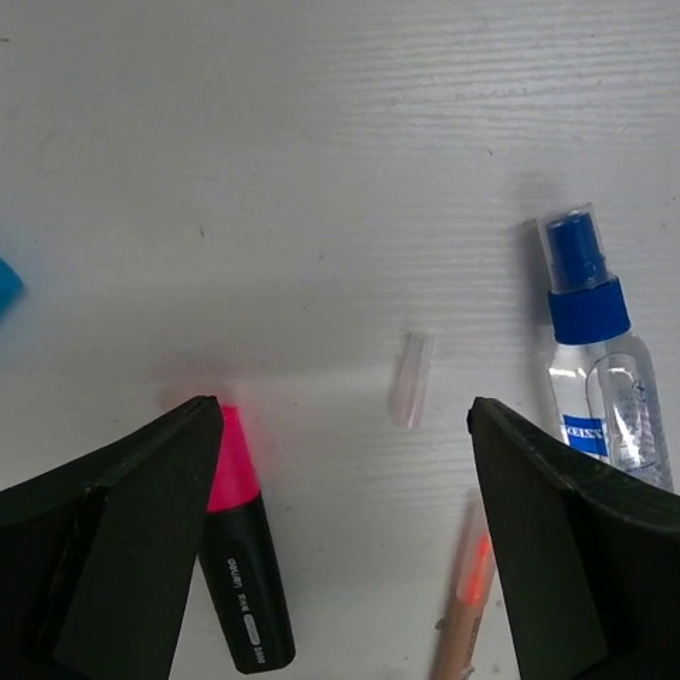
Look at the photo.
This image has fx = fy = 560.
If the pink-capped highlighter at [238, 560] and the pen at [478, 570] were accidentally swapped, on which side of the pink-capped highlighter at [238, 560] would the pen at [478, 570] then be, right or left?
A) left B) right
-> A) left
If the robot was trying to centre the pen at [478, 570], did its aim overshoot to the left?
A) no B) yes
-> B) yes
